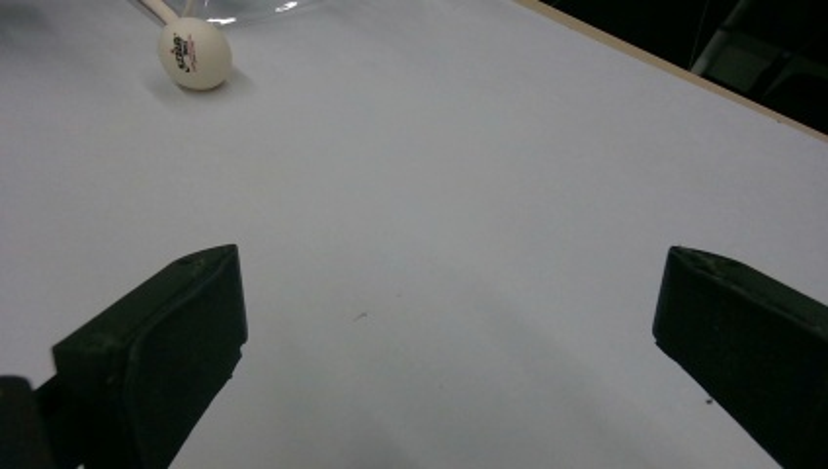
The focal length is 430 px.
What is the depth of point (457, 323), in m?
0.178
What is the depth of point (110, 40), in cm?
28.4
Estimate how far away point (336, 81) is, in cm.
29.1
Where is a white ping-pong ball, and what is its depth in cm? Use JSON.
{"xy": [194, 53], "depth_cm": 23.6}
